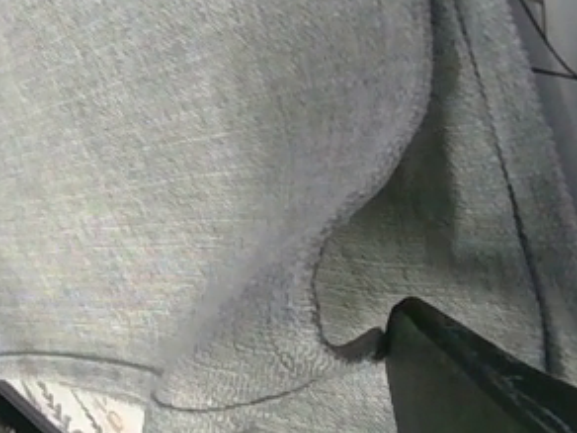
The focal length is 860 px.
The real-world distance between the spot at pixel <155, 261> and the spot at pixel <161, 226> is approximately 1.4 cm.
Checking the spot at pixel <155, 261> against the spot at pixel <281, 178>, the farther from the camera turns out to be the spot at pixel <155, 261>.
For the spot at pixel <161, 226> versus the spot at pixel <16, 159>, the deeper object is the spot at pixel <16, 159>.
